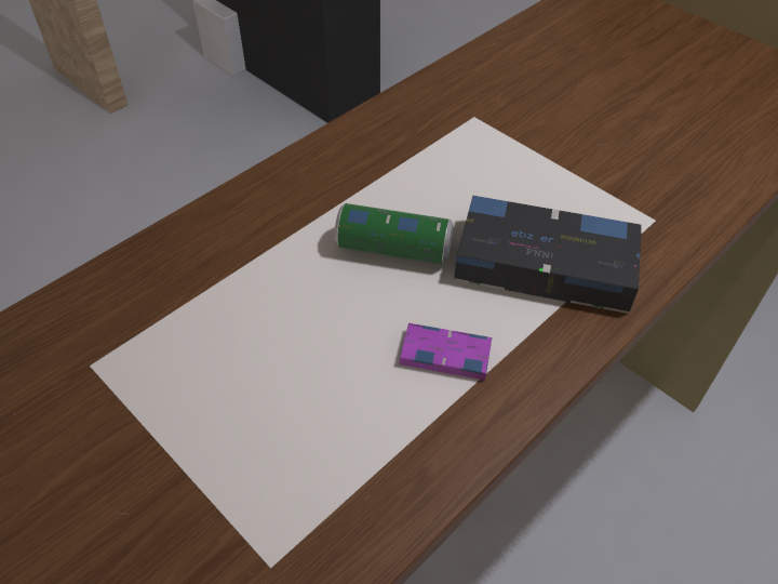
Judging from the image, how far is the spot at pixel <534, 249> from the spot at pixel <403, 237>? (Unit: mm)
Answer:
approximately 149 mm
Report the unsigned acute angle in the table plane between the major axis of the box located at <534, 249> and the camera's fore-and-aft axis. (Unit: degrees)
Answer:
approximately 76°
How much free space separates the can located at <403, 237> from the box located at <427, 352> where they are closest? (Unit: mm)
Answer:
approximately 92 mm
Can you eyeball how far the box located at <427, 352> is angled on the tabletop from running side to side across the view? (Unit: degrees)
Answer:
approximately 12°
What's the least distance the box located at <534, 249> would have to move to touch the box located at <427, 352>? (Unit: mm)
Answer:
approximately 81 mm
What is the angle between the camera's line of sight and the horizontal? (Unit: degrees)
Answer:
approximately 49°
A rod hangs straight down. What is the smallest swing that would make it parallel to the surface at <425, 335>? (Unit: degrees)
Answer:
approximately 90°
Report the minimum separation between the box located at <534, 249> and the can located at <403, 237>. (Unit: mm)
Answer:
approximately 12 mm
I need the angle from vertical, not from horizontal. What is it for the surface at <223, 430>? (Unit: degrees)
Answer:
approximately 90°
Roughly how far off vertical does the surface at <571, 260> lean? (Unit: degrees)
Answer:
approximately 90°
